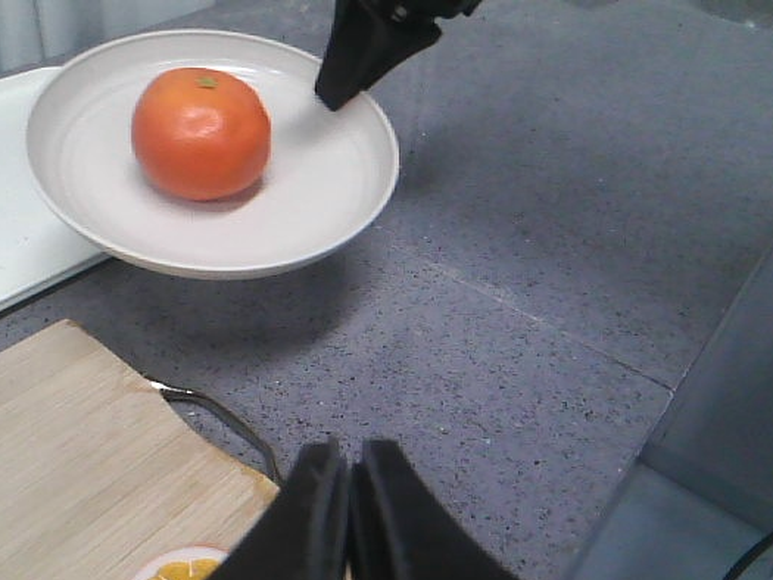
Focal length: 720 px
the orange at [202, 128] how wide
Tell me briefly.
0.070 metres, roughly.

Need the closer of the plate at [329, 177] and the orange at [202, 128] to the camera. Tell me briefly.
The orange, by the look of it.

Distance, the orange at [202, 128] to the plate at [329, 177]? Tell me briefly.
Somewhere around 0.086 metres.

